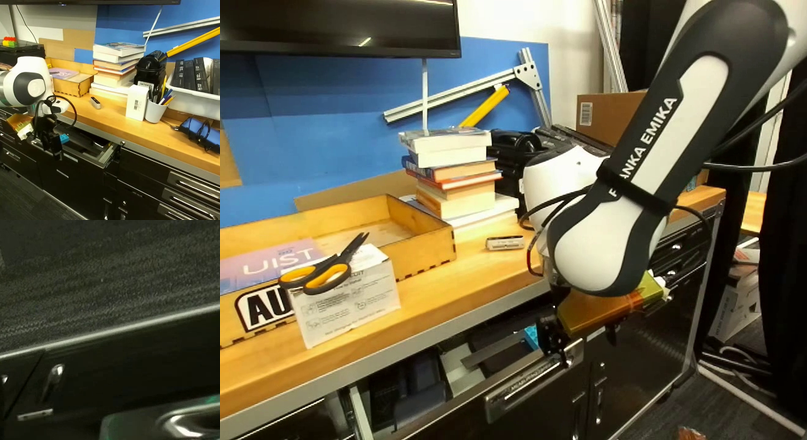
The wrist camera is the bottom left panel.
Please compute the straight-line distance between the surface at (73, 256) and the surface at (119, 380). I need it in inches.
18.5 in
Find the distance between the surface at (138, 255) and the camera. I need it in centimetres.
102.1 cm
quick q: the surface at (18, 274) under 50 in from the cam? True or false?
true
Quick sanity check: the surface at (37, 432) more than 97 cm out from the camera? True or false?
false
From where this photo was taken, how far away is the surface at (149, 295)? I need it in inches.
41.0 in
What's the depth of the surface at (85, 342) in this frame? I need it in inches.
34.3 in
